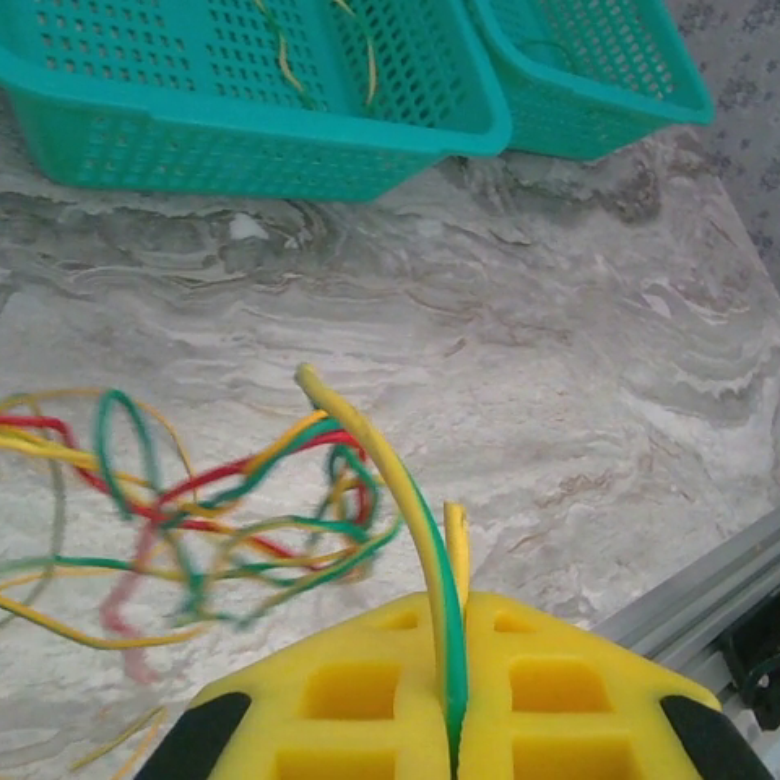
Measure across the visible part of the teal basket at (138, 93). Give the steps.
Physical size ≈ 24.0 cm
Edges: (12, 100), (504, 100)
Size in pixels = 504 - 12 = 492 px
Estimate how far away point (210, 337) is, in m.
0.333
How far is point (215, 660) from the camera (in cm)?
27.9
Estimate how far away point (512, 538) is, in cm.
38.9
